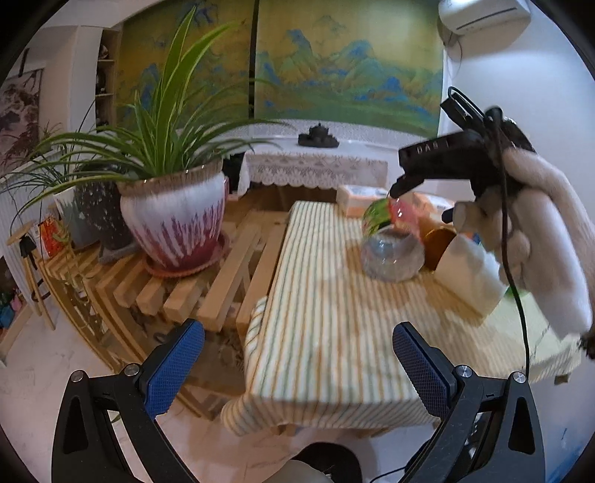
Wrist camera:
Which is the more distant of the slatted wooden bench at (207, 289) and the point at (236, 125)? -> The slatted wooden bench at (207, 289) is further.
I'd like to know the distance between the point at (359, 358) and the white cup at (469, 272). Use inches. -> Close to 6.7 inches.
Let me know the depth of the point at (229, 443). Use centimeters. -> Close to 61.8 centimeters.
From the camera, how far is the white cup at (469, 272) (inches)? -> 8.7 inches or so.
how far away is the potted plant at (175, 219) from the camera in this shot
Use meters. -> 0.240 meters or so.
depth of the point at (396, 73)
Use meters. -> It's roughly 1.229 meters from the lens.
